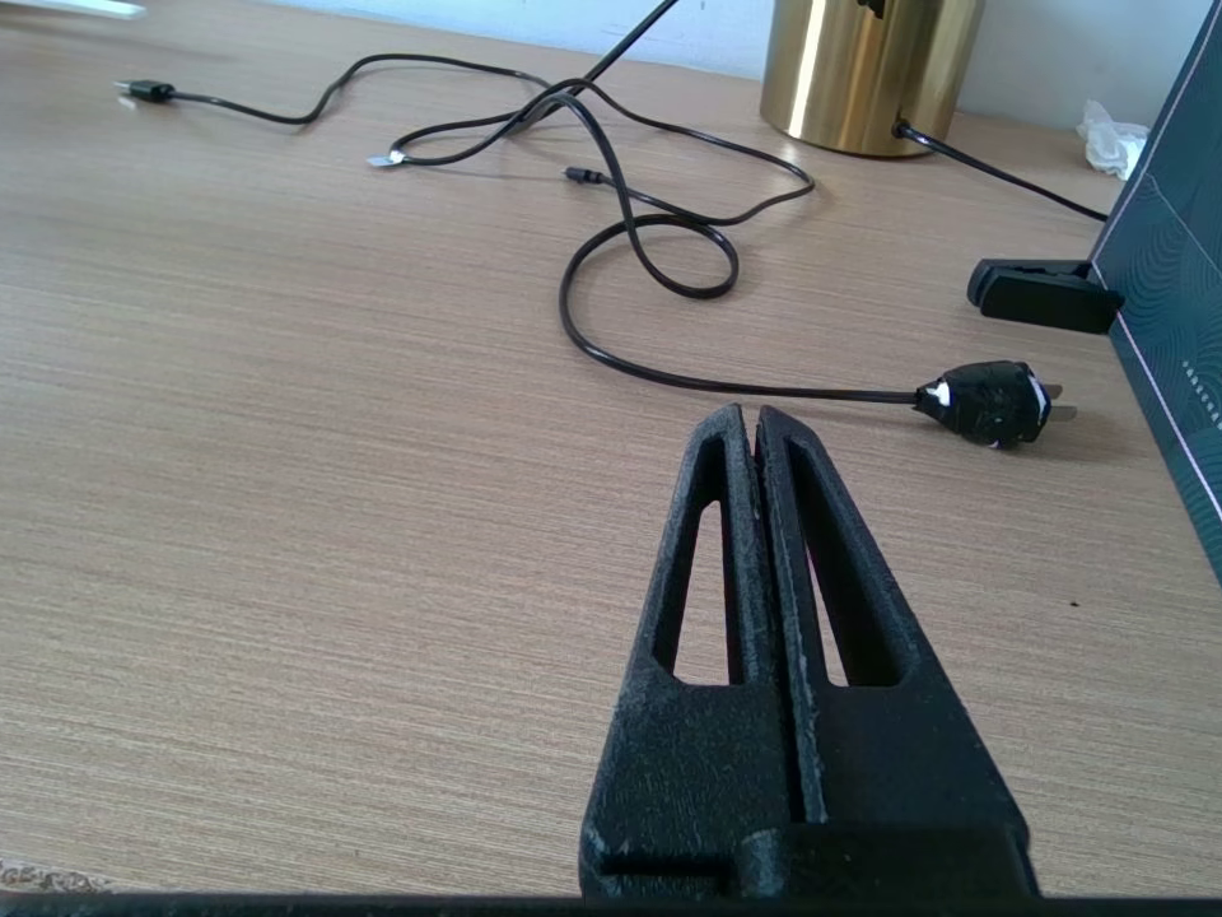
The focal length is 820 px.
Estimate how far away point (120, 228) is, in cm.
35.3
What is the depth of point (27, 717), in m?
0.193
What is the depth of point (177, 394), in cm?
28.2
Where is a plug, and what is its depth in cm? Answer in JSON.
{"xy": [987, 399], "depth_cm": 30.9}
